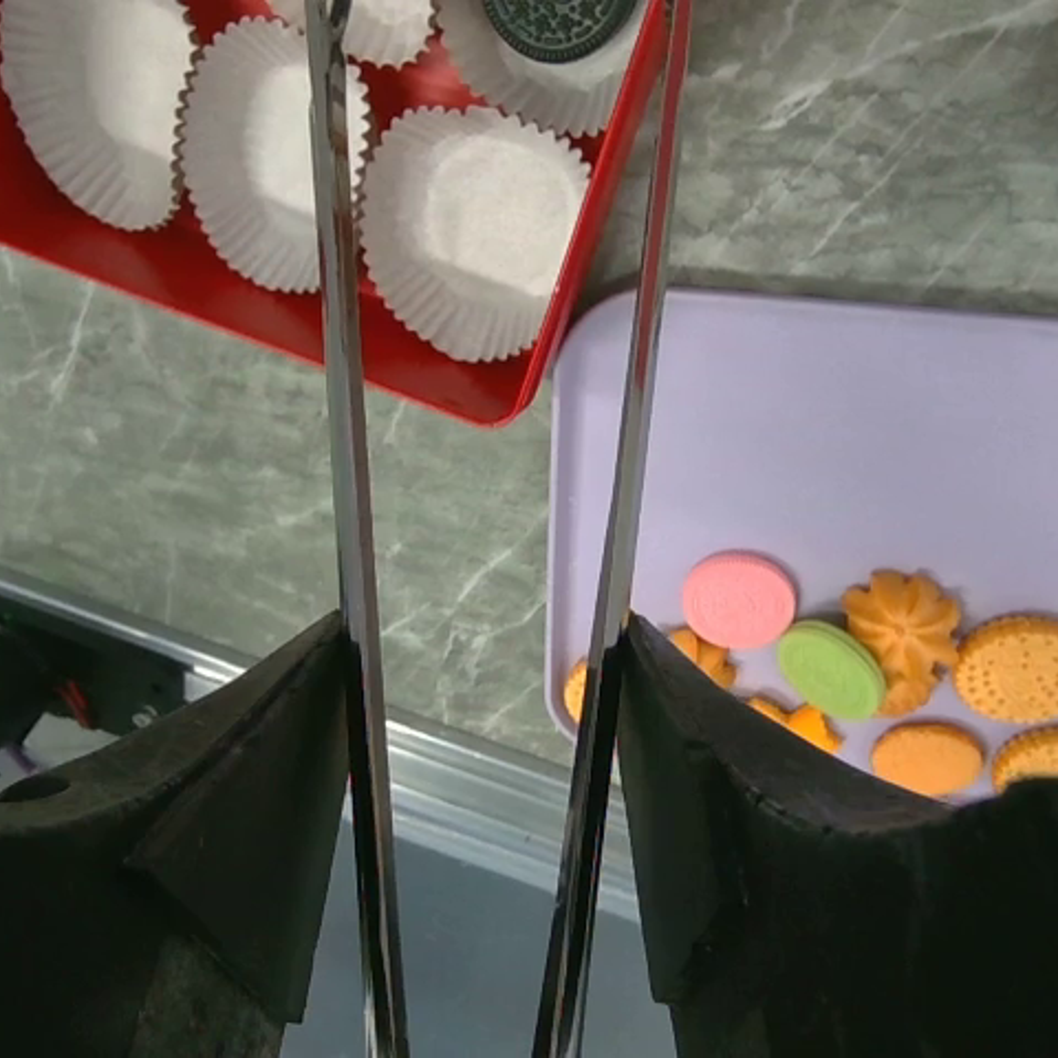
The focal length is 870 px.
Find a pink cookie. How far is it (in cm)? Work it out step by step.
Pixel: (741, 596)
Edge pixels: (684, 600), (794, 600)
Size in pixels = 794 - 684 = 110 px
True size ≈ 4.3 cm
Depth = focal length * true size / size in pixels = 870 * 4.3 / 110 = 34.0 cm
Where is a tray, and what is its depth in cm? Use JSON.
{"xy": [1010, 457], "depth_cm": 29.3}
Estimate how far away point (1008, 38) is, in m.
0.235
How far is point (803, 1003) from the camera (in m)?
0.058
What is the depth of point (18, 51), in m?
0.273
